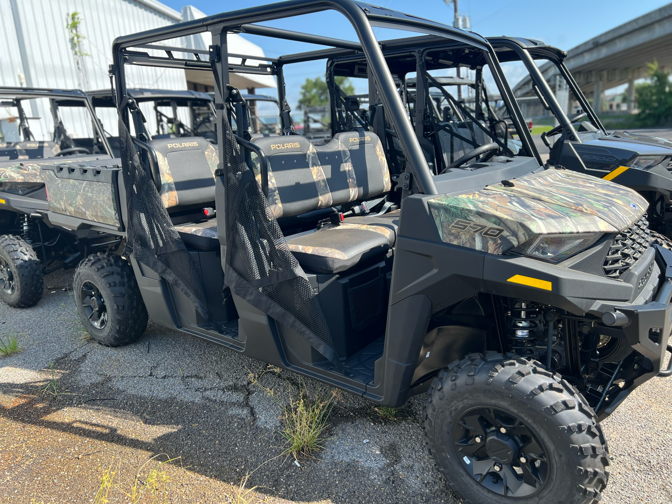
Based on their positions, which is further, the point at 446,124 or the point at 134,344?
the point at 446,124

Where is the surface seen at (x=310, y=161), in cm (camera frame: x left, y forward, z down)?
(16, 326, -59)

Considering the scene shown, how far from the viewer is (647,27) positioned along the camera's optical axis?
2789 cm

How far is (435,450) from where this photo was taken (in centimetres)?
215

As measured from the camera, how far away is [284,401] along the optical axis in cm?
304

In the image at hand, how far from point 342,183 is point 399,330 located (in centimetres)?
152

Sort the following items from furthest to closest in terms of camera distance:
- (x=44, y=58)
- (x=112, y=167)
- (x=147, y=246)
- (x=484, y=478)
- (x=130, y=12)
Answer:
(x=130, y=12)
(x=44, y=58)
(x=112, y=167)
(x=147, y=246)
(x=484, y=478)

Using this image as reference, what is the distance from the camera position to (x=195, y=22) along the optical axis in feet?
8.38

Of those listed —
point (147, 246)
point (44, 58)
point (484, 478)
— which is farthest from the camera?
point (44, 58)

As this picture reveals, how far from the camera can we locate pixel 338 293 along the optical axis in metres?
2.55

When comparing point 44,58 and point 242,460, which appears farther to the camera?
point 44,58

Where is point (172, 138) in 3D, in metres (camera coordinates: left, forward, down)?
(1.14, 3.49, -0.79)

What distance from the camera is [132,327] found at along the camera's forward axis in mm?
3752

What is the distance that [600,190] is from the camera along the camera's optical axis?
2391 millimetres

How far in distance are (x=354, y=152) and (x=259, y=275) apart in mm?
1418

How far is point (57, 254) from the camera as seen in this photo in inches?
212

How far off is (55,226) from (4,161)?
1614 mm

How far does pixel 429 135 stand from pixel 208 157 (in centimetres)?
270

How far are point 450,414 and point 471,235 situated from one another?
76cm

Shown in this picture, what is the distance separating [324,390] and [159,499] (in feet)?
3.84

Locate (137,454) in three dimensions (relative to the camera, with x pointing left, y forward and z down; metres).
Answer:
(1.04, 2.62, 1.06)

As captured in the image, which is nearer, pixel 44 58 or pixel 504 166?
pixel 504 166

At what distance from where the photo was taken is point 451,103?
5531 millimetres
